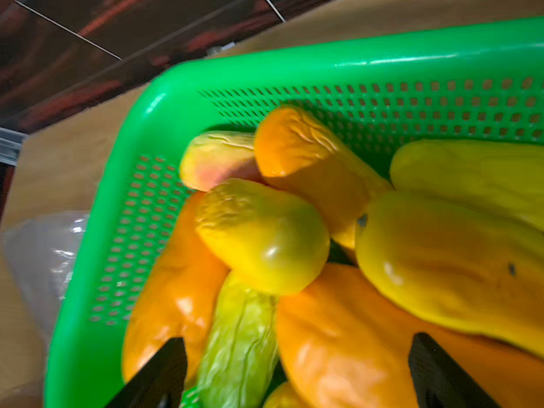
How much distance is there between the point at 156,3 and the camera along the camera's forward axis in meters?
0.31

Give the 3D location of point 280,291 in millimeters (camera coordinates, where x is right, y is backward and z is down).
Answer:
(5, -153, 41)

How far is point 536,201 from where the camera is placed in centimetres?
13.5

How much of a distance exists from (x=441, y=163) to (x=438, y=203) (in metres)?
0.03

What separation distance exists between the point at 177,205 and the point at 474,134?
238 millimetres

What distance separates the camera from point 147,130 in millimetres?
247

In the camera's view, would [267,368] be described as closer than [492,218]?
No

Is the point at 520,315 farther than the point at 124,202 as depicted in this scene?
No

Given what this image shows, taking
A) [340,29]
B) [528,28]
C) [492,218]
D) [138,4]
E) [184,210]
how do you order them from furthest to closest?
[138,4] → [340,29] → [184,210] → [492,218] → [528,28]

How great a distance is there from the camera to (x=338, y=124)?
0.19 m

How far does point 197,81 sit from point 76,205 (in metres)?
0.34

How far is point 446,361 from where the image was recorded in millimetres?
77

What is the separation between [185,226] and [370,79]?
0.540 feet

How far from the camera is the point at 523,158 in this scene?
14.0 cm

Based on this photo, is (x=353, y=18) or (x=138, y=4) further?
(x=138, y=4)

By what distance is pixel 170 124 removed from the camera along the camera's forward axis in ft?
0.83

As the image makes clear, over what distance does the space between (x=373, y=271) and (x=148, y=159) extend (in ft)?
0.67

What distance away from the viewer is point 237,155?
22.5 cm

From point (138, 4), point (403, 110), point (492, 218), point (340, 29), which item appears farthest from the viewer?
point (138, 4)

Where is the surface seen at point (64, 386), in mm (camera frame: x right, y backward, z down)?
(-146, -223, 118)

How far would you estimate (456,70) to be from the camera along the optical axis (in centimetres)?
12.7

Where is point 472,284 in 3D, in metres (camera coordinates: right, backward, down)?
(0.087, -0.123, 0.032)

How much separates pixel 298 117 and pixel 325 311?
0.10 metres
